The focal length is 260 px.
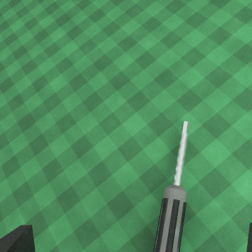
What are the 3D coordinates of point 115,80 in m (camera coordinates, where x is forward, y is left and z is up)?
(0.250, 0.010, 0.044)

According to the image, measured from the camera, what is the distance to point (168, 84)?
22.8cm

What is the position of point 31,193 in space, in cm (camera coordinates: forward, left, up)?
(22.7, 8.0, -5.7)

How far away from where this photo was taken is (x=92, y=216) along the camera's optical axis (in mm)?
200

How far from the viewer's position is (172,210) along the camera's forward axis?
0.167 m

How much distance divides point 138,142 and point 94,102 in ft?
0.205

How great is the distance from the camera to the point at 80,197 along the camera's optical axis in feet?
0.690

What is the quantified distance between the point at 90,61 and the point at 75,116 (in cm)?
6.4

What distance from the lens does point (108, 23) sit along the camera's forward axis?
0.287 m

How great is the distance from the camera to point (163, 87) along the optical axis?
0.229m

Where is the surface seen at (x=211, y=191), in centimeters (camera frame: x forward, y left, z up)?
(17.9, -6.0, -4.6)

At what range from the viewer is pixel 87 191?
0.690ft

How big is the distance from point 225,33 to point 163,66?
0.207 feet

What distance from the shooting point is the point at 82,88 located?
0.851 feet

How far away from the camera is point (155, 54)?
0.247 meters
